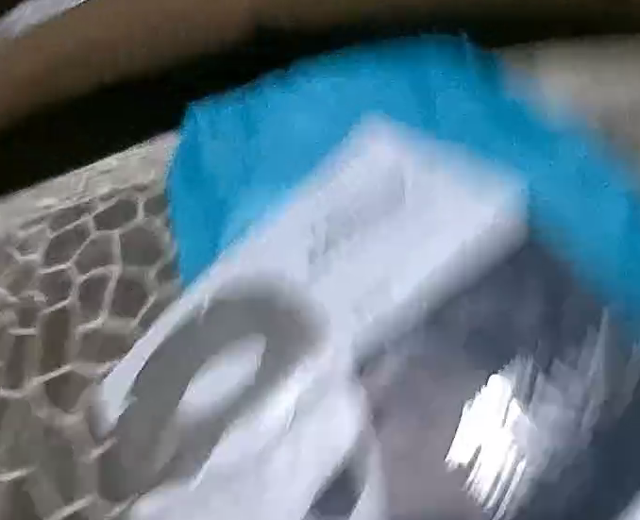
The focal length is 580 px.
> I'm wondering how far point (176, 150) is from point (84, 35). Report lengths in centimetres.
60.0
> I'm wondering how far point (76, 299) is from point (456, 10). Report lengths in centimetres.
63.6
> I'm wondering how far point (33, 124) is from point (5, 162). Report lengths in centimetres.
11.6
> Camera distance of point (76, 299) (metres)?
0.279
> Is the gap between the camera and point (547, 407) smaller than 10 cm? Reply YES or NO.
NO
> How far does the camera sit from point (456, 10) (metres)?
0.719
